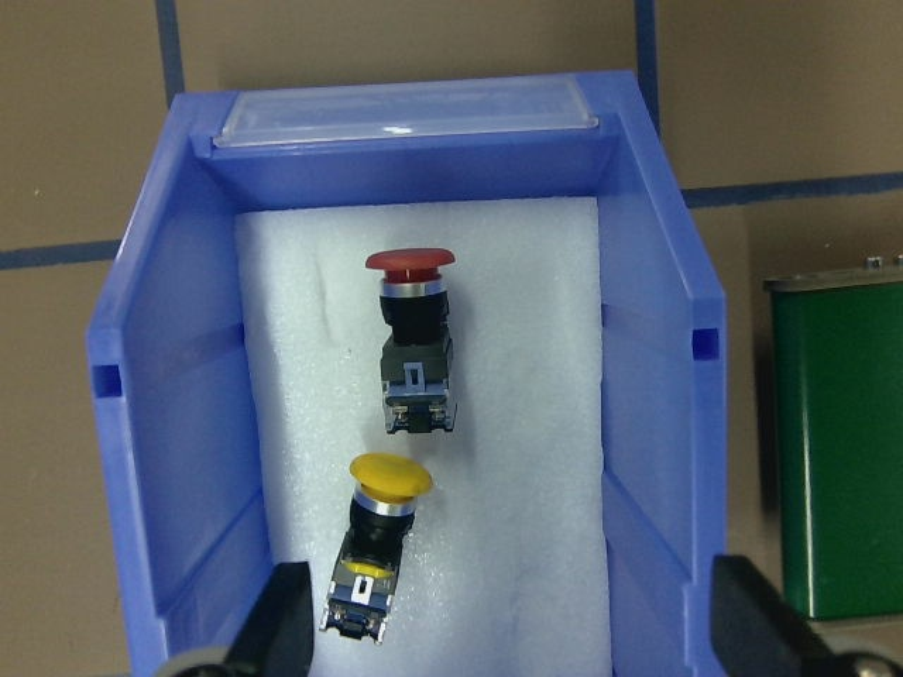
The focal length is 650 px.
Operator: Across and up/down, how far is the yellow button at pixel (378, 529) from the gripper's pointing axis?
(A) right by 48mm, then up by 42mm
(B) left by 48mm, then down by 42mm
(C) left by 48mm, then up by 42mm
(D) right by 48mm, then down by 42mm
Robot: (B)
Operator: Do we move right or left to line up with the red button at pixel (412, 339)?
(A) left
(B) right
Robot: (A)
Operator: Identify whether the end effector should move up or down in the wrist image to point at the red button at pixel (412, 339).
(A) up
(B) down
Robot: (A)
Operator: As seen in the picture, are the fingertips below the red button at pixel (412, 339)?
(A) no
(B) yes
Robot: (B)
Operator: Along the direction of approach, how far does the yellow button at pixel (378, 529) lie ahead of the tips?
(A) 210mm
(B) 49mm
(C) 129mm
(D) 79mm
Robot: (C)
